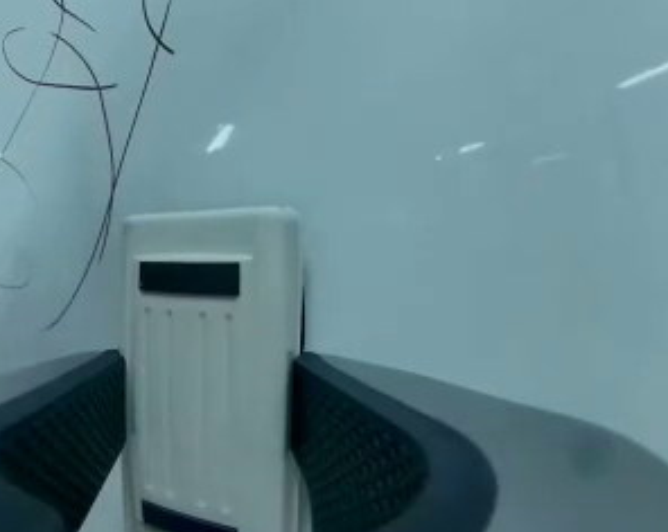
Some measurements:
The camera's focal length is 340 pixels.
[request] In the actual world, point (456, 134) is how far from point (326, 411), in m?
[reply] roughly 0.090m
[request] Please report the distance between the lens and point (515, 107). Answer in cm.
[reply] Around 10.5cm.
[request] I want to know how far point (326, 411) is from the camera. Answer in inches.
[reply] About 3.4in.
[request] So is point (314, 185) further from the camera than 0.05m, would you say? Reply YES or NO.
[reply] YES
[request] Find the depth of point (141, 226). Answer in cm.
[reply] It's about 8.9cm away.
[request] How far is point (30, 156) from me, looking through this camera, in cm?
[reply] The camera is 12.9cm from point (30, 156).
